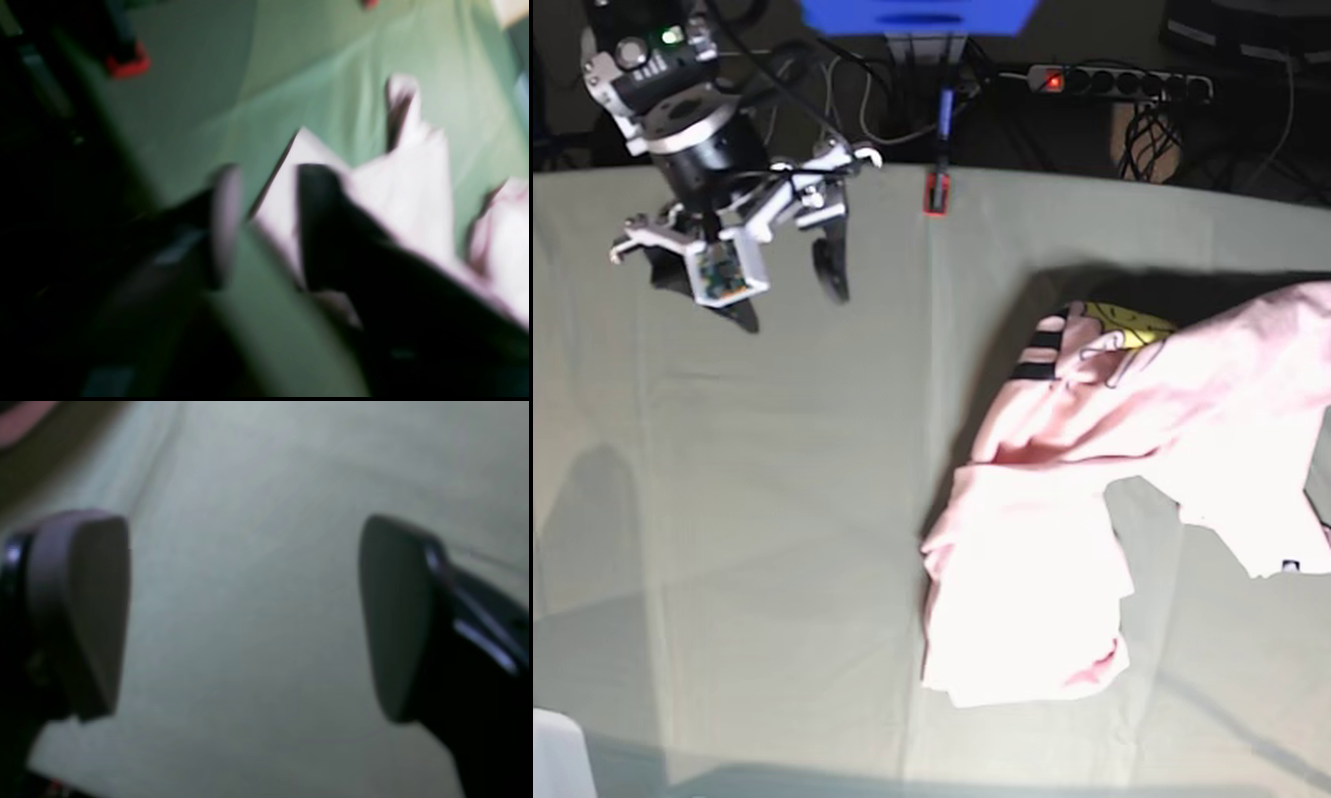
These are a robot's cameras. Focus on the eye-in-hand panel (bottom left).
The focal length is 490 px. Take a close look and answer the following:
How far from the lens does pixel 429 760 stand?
0.779 feet

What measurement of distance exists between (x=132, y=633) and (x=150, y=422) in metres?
0.12

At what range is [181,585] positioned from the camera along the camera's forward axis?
25.1 centimetres

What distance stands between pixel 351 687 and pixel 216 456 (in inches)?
5.64

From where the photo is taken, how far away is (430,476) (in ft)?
0.90

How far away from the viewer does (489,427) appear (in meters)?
0.28

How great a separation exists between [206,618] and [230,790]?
0.08 metres

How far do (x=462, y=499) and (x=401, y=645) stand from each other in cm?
21.0

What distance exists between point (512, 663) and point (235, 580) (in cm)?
19.2

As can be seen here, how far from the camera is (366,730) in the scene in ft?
0.79

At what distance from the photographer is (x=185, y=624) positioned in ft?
0.81

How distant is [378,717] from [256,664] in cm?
6.4

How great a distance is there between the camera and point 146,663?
240 mm

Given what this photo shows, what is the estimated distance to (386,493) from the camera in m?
0.27

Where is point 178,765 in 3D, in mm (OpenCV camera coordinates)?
(-41, 78, 231)

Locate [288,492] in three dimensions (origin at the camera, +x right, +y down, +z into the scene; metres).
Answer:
(0.013, -0.059, 0.267)

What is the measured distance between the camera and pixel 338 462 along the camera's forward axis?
0.27m

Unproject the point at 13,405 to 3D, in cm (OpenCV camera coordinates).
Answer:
(-12.4, -9.5, 23.2)

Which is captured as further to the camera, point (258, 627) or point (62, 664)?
point (258, 627)

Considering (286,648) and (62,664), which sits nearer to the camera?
(62,664)

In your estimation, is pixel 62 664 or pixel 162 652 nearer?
pixel 62 664
